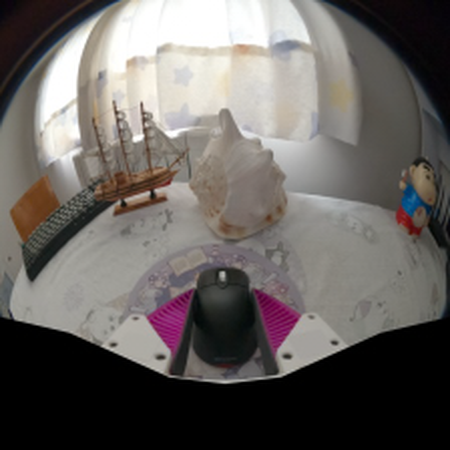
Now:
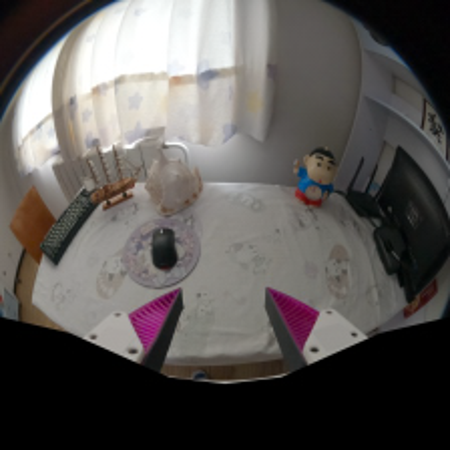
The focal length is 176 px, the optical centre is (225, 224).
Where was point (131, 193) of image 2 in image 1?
[164, 195]
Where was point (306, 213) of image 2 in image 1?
[413, 246]
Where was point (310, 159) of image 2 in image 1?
[417, 170]
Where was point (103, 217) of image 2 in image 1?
[109, 227]
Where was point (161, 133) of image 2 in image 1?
[217, 122]
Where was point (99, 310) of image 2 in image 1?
hidden
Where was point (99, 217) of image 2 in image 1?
[103, 226]
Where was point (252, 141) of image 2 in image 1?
[337, 146]
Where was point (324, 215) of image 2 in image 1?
[424, 248]
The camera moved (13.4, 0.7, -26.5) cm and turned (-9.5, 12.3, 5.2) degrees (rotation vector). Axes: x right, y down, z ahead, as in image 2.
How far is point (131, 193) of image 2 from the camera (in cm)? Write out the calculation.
Same point in image 1: (164, 195)
Lens distortion: too large to triangulate
Depth ≈ 59.4 cm
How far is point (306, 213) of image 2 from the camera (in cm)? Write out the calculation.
Same point in image 1: (413, 246)
Lens distortion: too large to triangulate
Depth ≈ 59.0 cm
